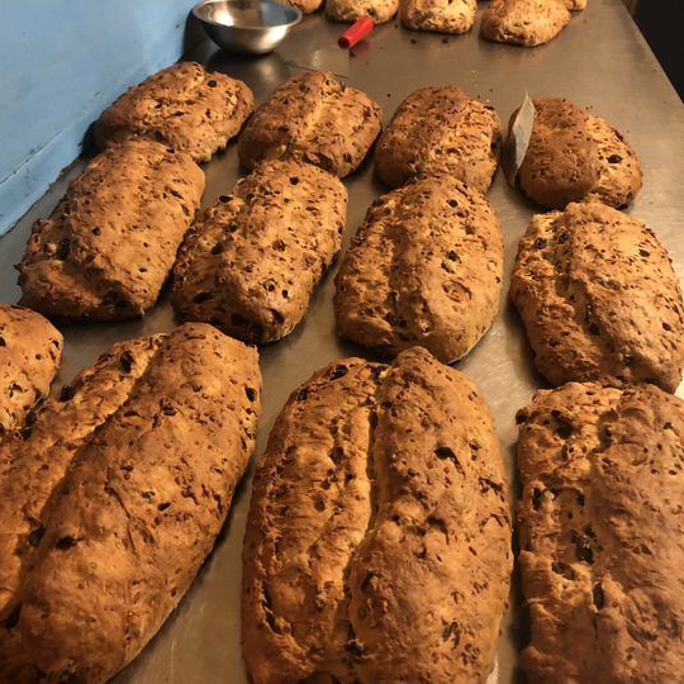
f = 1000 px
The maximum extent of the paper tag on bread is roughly 8.3 cm.
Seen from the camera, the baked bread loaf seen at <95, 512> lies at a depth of 59.4 cm.
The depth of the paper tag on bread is 89.9 cm.
